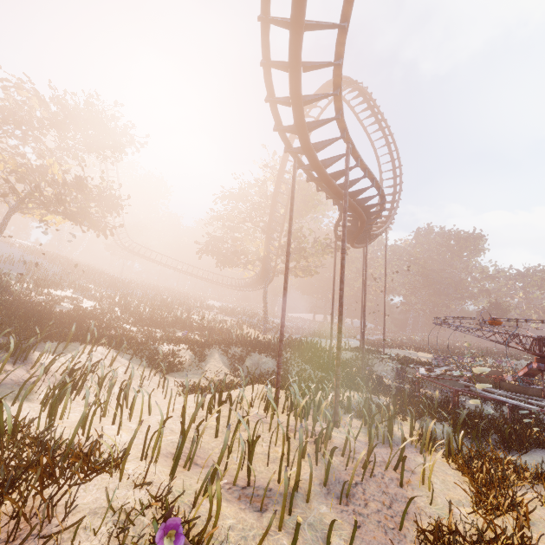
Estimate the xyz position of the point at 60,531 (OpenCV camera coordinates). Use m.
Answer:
(-2.31, 2.82, 2.99)

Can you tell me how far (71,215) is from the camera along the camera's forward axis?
19640mm

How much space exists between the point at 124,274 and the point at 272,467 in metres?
69.0

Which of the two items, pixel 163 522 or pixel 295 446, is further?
pixel 295 446

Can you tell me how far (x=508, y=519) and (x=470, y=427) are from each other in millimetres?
6479

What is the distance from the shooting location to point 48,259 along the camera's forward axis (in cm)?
3797

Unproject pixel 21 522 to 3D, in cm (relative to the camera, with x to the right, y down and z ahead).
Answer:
(-287, 286, 313)

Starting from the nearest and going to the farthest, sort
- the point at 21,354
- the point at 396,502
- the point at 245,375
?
the point at 396,502
the point at 21,354
the point at 245,375

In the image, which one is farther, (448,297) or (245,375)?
(448,297)

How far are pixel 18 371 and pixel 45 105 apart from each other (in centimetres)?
1916

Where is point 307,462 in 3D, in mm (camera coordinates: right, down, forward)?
(755, 4144, 6055)

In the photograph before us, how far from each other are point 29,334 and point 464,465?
15.2 metres

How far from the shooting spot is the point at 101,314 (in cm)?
1968

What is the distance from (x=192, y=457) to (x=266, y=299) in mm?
27564

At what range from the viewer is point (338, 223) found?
1657cm

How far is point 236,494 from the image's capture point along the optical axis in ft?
15.1

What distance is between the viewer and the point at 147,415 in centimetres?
718

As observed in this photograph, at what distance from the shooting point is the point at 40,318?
1410cm

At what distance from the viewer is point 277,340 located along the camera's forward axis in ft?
67.1

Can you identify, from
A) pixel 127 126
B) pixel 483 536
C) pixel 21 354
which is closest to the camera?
pixel 483 536

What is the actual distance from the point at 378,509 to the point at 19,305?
18338mm

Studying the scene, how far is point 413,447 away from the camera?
8261 mm

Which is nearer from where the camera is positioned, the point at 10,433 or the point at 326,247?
the point at 10,433
